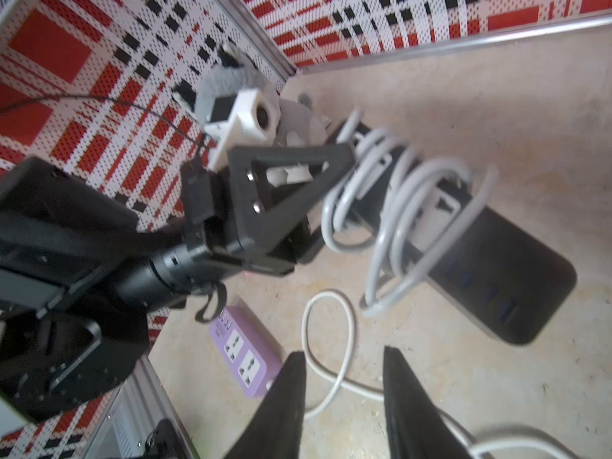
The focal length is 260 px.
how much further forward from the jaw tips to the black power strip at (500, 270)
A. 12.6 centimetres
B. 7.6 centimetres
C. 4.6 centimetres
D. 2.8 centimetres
C
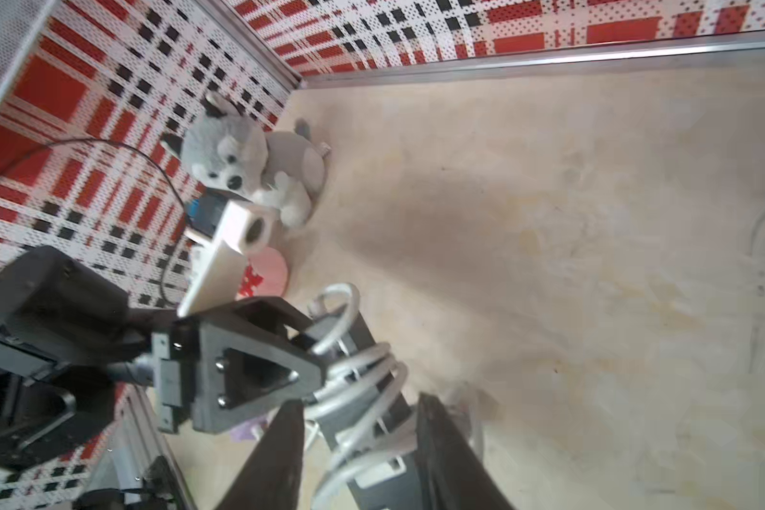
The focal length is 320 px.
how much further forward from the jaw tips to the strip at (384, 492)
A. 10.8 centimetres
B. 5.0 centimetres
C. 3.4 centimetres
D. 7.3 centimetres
B
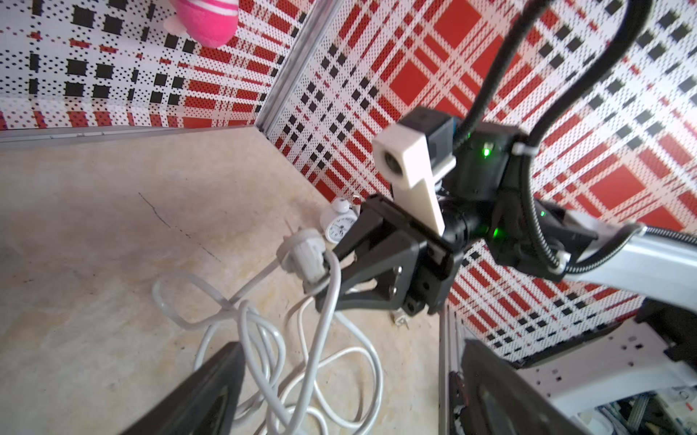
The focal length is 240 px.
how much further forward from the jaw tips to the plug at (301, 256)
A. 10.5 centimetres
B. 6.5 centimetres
B
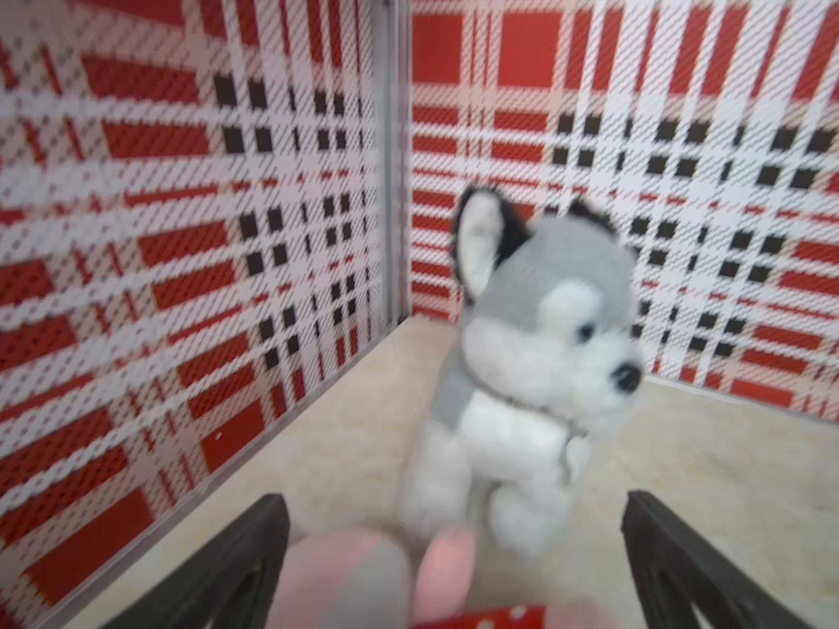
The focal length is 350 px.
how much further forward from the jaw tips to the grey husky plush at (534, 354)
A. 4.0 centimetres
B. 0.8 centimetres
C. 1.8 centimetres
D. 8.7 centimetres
D
